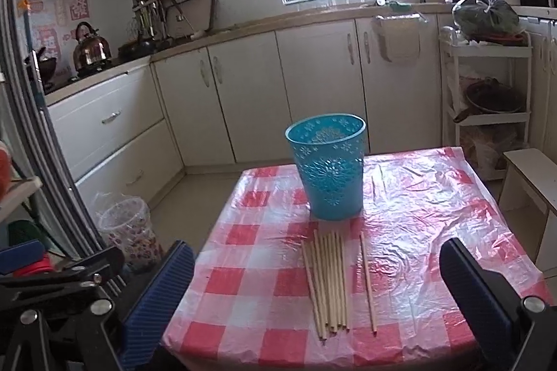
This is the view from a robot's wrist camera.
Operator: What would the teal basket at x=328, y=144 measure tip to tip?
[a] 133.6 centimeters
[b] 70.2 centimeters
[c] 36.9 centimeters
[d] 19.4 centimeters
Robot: d
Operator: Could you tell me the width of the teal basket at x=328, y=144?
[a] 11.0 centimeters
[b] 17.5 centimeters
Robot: a
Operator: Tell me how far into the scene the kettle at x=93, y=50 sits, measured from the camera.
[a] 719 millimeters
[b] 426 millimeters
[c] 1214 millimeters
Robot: c
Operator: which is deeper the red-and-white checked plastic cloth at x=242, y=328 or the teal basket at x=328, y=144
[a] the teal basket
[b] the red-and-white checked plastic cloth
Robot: a
